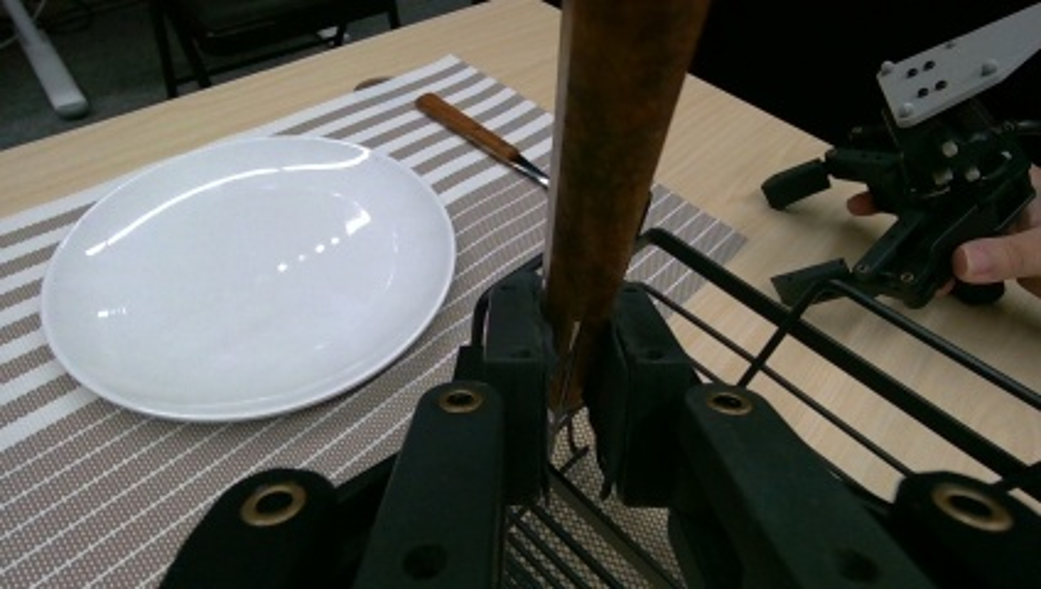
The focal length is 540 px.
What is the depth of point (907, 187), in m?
0.29
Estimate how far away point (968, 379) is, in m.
0.30
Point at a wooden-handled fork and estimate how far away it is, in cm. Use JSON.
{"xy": [484, 138], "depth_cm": 38.1}
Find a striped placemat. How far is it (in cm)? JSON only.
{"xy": [111, 492], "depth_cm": 21.5}
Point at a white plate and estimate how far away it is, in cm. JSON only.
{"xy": [239, 263], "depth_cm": 29.1}
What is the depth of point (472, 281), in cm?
30.7
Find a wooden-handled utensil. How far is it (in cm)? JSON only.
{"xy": [615, 148], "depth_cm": 5.9}
